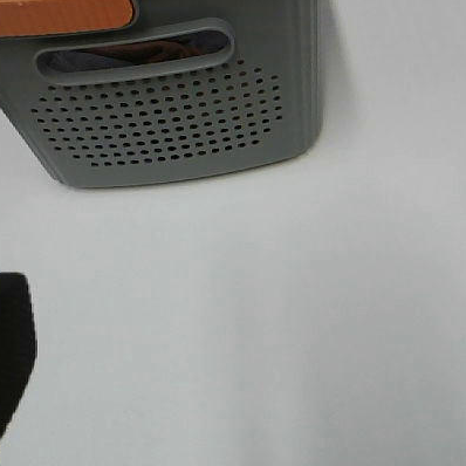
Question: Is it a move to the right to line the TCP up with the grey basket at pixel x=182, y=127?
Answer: no

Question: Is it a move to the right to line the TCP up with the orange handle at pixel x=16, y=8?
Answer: no

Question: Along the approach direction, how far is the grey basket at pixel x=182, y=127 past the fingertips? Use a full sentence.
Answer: The axial distance from the jaws to the grey basket at pixel x=182, y=127 is 28.5 centimetres.

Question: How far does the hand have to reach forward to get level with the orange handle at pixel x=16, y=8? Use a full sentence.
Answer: In the gripper's forward direction, the gap from the tips to the orange handle at pixel x=16, y=8 measures 21.8 centimetres.

